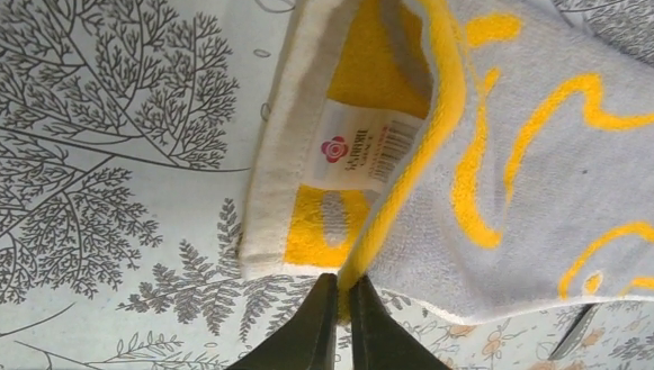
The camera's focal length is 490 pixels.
Relative to the camera, point (261,53) is deeper than point (17,70) by 2.0 cm.
Straight-line distance, point (47,287) to point (495,173): 16.5 cm.
Given point (133,69) and point (495,173), the farther one from the lens is point (495,173).
The scene depth at point (337,225) is 18.2 cm.
Measured from the camera, point (487,144) is 18.3 cm away.
Point (47,287) lies at roughly 15.3 cm from the camera.
Straight-line distance, point (133,69) to point (337,225): 8.7 cm.
